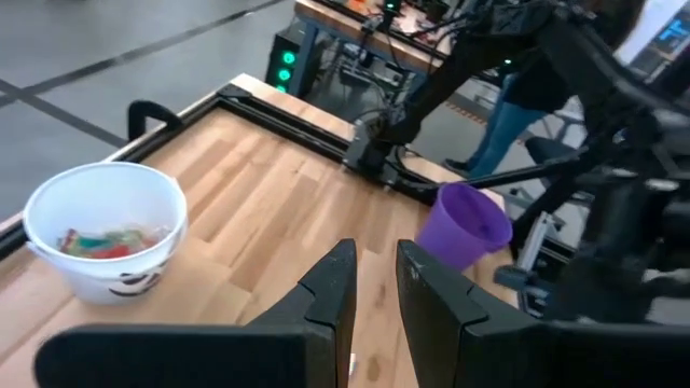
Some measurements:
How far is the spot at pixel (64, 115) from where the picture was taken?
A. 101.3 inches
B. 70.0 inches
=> B
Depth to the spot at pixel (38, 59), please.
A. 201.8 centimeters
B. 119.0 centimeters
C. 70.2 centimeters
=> A
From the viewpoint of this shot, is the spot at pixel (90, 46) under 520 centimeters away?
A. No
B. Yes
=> B
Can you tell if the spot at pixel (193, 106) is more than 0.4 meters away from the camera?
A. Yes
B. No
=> A
